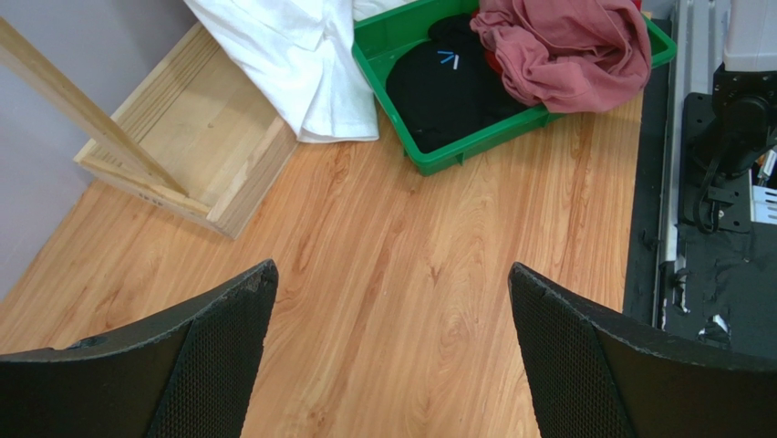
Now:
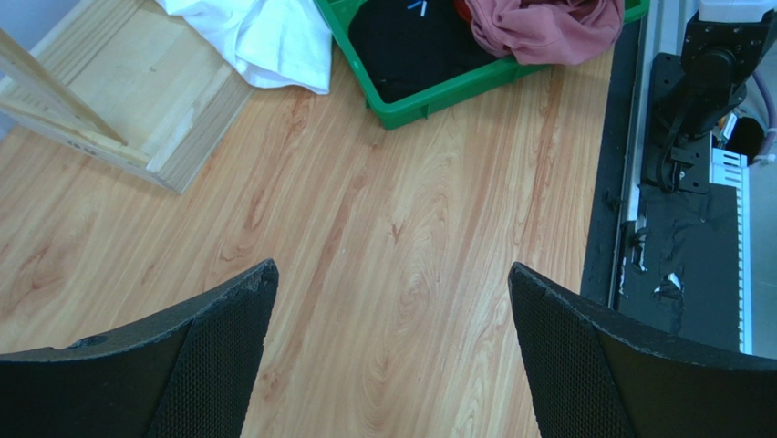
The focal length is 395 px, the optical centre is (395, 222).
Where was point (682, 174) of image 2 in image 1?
[721, 214]
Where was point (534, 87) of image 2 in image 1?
[565, 130]
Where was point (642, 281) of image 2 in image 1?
[685, 323]
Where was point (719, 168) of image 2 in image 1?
[761, 206]
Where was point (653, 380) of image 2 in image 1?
on the gripper
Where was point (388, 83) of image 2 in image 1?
[424, 133]
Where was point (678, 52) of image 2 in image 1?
[709, 92]
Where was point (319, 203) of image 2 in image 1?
[361, 246]
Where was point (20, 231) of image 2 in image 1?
[97, 274]
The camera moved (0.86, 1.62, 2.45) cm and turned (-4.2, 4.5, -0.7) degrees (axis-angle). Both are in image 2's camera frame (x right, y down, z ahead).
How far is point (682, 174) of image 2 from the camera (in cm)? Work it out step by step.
Same point in image 1: (721, 214)
Lens distortion: small
With the camera's turn undone = (721, 214) rotated by (4.2, -4.5, 0.7) degrees = (673, 190)
Disparity in y = 190 − 174 = 16 px
Pixels from centre = 190 − 222 = -32 px
Depth = (focal length × move down − pixels from centre × move ahead) / disparity = (395 × 1.62 − (-32) × 2.45) / 16 = (639.9 − (-78.4)) / 16 = 718.3 / 16 = 44.9 cm
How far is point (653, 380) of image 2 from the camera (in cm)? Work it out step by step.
Same point in image 1: it moves with the camera, so can't triangulate
Depth ≈ 6.6 cm
